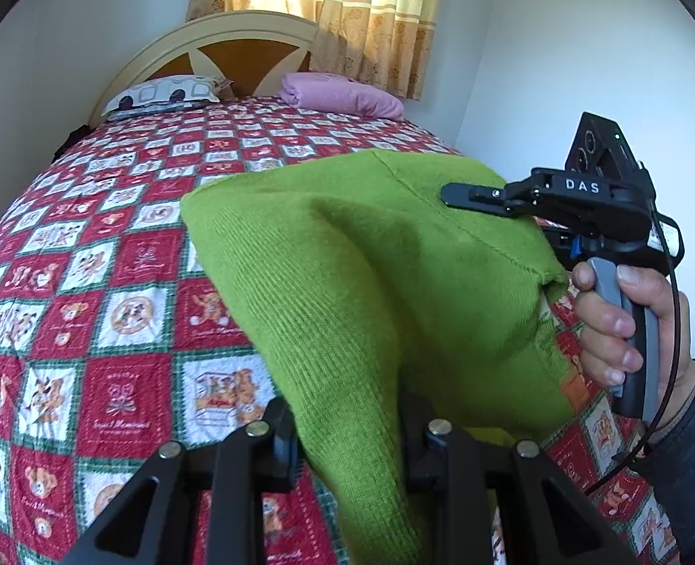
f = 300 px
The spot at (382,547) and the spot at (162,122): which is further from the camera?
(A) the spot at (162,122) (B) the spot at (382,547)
(A) the spot at (162,122)
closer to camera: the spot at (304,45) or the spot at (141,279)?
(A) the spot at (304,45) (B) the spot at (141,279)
(B) the spot at (141,279)
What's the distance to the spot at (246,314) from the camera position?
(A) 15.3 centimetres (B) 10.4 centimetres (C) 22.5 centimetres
(B) 10.4 centimetres
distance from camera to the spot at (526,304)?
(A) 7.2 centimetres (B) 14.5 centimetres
(B) 14.5 centimetres
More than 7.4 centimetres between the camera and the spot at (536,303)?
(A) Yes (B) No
(A) Yes
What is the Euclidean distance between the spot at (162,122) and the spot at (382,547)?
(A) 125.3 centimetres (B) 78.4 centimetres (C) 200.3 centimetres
(A) 125.3 centimetres
